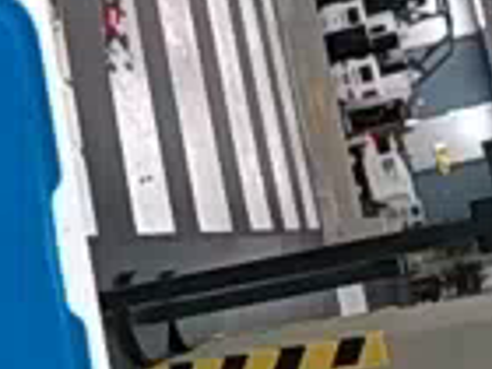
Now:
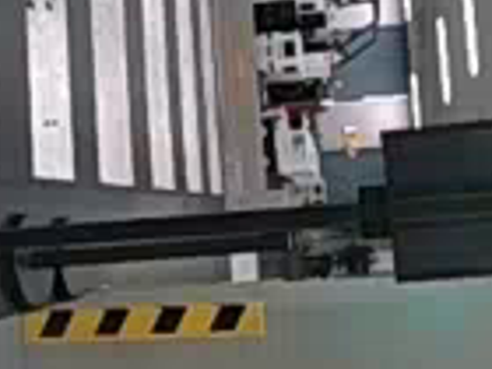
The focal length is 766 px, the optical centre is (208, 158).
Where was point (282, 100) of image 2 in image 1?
[366, 125]
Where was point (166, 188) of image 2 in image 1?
[265, 228]
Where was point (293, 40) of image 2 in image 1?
[369, 64]
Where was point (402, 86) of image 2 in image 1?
[486, 94]
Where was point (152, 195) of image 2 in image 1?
[252, 237]
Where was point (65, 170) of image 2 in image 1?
[164, 224]
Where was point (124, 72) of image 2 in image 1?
[208, 119]
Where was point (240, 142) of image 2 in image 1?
[330, 173]
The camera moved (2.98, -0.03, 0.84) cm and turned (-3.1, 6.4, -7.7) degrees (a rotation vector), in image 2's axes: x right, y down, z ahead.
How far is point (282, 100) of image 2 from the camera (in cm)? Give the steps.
Match in image 1: (366, 125)
Lens distortion: small
Without the rotation = (366, 125) rotated by (3.1, -6.4, 7.7) degrees = (285, 100)
Disparity in x = 285 − 282 = 3 px, too small to triangulate
Depth ≈ 831.9 cm
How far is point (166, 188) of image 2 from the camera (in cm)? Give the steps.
Match in image 1: (265, 228)
Lens distortion: small
Without the rotation = (265, 228) rotated by (3.1, -6.4, 7.7) degrees = (172, 188)
Disparity in x = 172 − 166 = 6 px, too small to triangulate
Depth ≈ 470.2 cm
